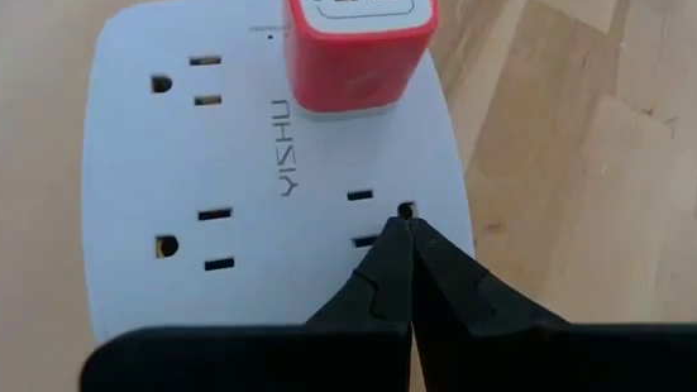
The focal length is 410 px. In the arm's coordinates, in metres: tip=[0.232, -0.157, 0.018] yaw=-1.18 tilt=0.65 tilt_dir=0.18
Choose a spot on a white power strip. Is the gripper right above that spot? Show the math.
White power strip: pixel (178, 177)
Where the gripper would land: (377, 254)
Offset right in the image ≈ -0.061 m
Offset up in the image ≈ 0.015 m
Image right, in the arm's axes = (cos(yaw), sin(yaw)) = (cos(-1.18), sin(-1.18)) = (0.381, -0.925)
Image up, in the arm's axes = (-sin(yaw), cos(yaw)) = (0.925, 0.381)
Move = offset right · image right + offset up · image up = -0.061 · (0.381, -0.925) + 0.015 · (0.925, 0.381) = (-0.009, 0.062) m
New position = tip + move = (0.232, -0.157) + (-0.009, 0.062) = (0.223, -0.095) m
Distance to move = √((-0.009)² + 0.062²) = 0.063 m
Lined up (within 0.02 m)? 0.063 ≥ 0.02, so no
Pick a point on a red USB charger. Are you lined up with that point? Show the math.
Red USB charger: pixel (356, 19)
Where the gripper would land: (377, 254)
Offset right in the image ≈ -0.018 m
Offset up in the image ≈ 0.043 m
Image right, in the arm's axes = (cos(yaw), sin(yaw)) = (cos(-1.18), sin(-1.18)) = (0.381, -0.925)
Image up, in the arm's axes = (-sin(yaw), cos(yaw)) = (0.925, 0.381)
Move = offset right · image right + offset up · image up = -0.018 · (0.381, -0.925) + 0.043 · (0.925, 0.381) = (0.033, 0.033) m
New position = tip + move = (0.232, -0.157) + (0.033, 0.033) = (0.265, -0.124) m
Distance to move = √(0.033² + 0.033²) = 0.047 m
Lined up (within 0.02 m)? 0.047 ≥ 0.02, so no
